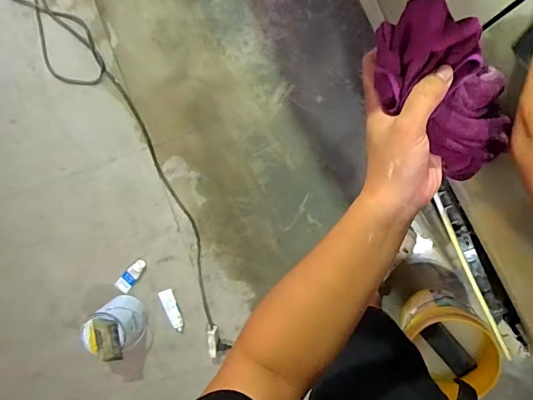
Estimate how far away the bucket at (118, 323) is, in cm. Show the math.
Edges: (89, 353), (142, 302)
Actual span ≈ 22.6 cm
Span in the image = √((142 - 89)² + (353 - 302)²) = 74 px
Focal length ≈ 420 px
Distance from the camera = focal length · actual span / span in the image = 420 · 22.6 / 74 = 128.3 cm
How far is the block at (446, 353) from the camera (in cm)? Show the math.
Edges: (428, 325), (469, 373)
Actual span ≈ 18.3 cm
Span in the image = √((469 - 428)² + (373 - 325)²) = 63 px
Distance from the camera = focal length · actual span / span in the image = 420 · 18.3 / 63 = 122.0 cm
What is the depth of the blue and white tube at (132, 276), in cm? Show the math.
Edges: (144, 261), (118, 290)
Actual span ≈ 13.2 cm
Span in the image = √((144 - 118)² + (290 - 261)²) = 39 px
Distance from the camera = focal length · actual span / span in the image = 420 · 13.2 / 39 = 142.2 cm
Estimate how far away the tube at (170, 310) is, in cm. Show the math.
Edges: (164, 290), (180, 332)
Actual span ≈ 15.3 cm
Span in the image = √((180 - 164)² + (332 - 290)²) = 45 px
Distance from the camera = focal length · actual span / span in the image = 420 · 15.3 / 45 = 142.8 cm
